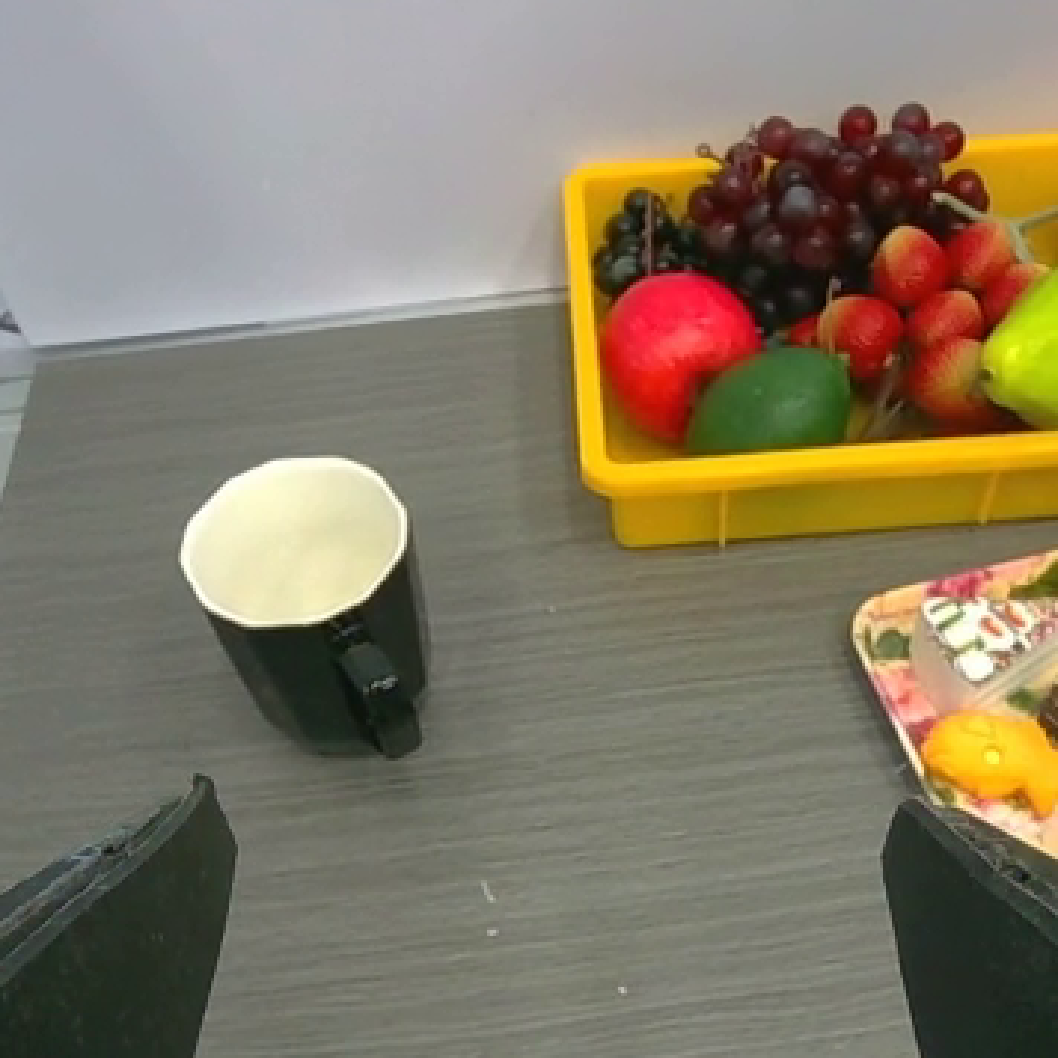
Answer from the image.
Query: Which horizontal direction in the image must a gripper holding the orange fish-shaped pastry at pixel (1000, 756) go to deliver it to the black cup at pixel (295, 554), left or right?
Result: Left.
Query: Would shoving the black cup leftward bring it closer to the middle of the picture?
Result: No.
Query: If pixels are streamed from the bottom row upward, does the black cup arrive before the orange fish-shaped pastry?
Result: No.
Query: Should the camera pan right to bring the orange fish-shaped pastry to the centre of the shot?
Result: Yes.
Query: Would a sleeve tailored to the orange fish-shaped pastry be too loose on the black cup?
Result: No.
